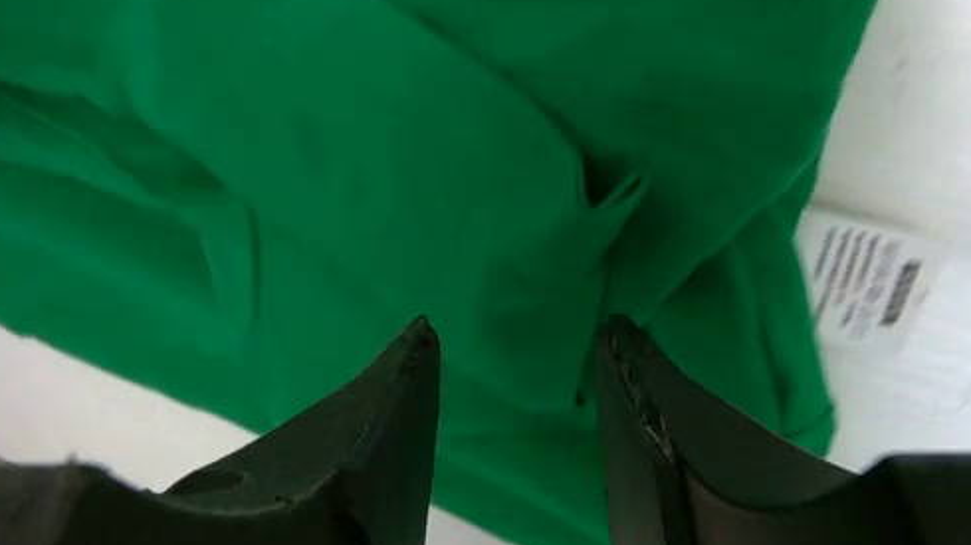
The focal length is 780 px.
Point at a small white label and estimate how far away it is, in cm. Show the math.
Position in the image: (872, 272)
Endpoints: (805, 270), (923, 304)
Size in the image = √((923 − 805)² + (304 − 270)²) = 123 px
Real size ≈ 2.7 cm
Depth = focal length × real size ÷ size in the image = 780 × 2.7 ÷ 123 = 17.1 cm
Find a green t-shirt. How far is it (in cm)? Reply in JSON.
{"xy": [296, 40], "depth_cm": 21.2}
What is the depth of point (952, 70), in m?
0.163
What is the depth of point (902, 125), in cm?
17.0
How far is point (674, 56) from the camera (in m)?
0.176
